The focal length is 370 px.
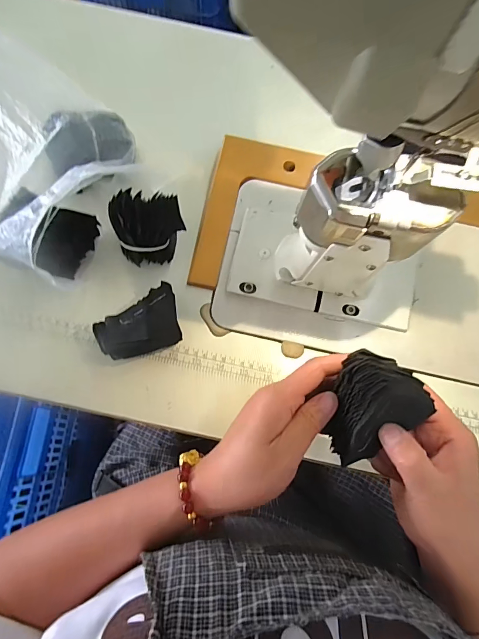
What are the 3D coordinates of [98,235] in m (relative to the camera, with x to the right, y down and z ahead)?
(-0.156, -0.093, 0.409)

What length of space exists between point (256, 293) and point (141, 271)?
0.429ft

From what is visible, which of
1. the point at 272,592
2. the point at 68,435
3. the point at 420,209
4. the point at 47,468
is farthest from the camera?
the point at 68,435

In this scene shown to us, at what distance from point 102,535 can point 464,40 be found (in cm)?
32.8

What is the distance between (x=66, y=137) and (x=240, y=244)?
21.4cm

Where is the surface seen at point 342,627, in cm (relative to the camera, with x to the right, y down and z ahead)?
(5.8, 17.4, 20.6)

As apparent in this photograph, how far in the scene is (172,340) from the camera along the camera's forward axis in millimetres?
373

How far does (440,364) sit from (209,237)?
0.954 ft

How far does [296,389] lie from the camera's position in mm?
259

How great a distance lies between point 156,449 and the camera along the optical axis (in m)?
0.508

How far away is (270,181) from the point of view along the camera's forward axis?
42.7 cm

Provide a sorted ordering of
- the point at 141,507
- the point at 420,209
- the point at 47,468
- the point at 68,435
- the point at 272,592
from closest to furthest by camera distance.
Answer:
the point at 272,592, the point at 420,209, the point at 141,507, the point at 47,468, the point at 68,435

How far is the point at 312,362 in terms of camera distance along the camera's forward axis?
0.884ft

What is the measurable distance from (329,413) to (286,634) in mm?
127

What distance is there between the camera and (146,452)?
0.509m

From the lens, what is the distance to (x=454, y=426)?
258 mm

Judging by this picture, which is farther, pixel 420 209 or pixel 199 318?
pixel 199 318

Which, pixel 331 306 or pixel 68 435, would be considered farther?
pixel 68 435

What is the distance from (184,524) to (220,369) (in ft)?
0.526

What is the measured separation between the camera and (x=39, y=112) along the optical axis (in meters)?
0.395

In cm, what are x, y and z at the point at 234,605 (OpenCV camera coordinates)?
(-0.3, 15.5, 19.7)

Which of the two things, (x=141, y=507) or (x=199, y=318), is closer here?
(x=141, y=507)

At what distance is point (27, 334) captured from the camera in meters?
0.380
